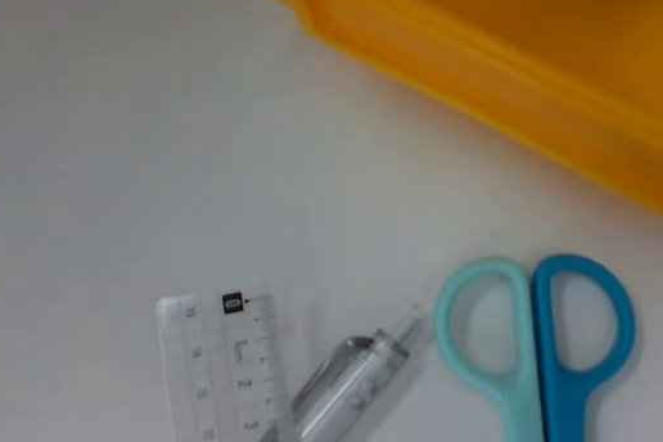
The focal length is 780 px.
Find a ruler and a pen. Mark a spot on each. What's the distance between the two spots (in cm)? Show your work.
Ruler: at (222, 365), depth: about 21.5 cm
Pen: at (351, 380), depth: about 21.3 cm
Gap across the image: about 3.6 cm
Depth gap = 21.5 - 21.3 = 0.2 cm
Distance = sqrt(gap across the image^2 + depth gap^2) = sqrt(3.6^2 + 0.2^2) = 3.6 cm
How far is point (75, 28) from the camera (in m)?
0.244
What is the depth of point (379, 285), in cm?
22.1
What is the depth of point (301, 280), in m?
0.221
